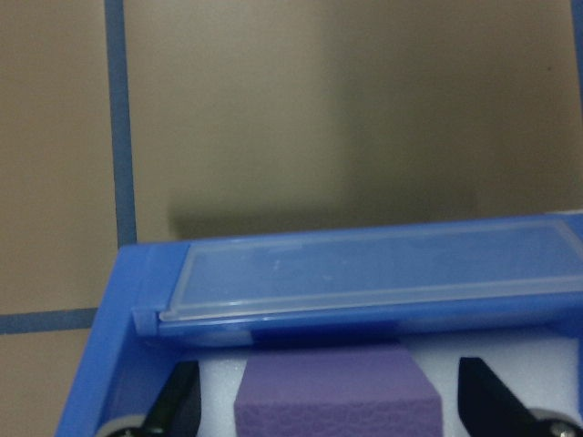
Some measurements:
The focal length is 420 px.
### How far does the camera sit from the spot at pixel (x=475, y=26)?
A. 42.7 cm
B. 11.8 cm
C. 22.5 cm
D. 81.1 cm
C.

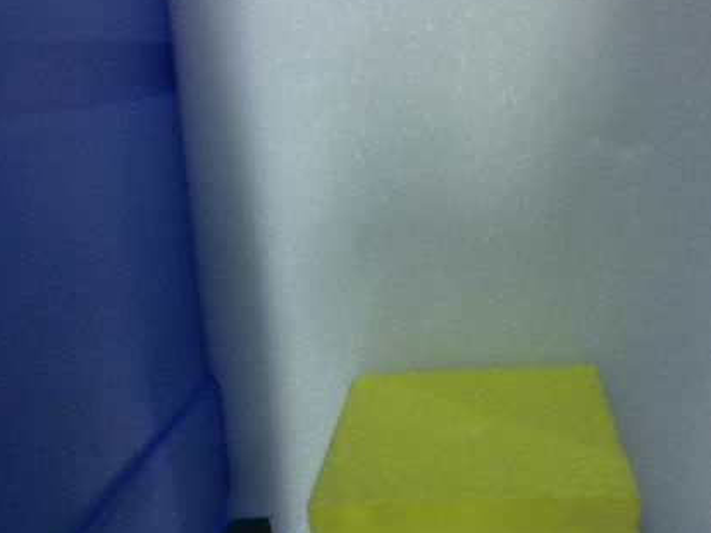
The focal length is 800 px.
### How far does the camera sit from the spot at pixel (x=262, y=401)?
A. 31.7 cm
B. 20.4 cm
B.

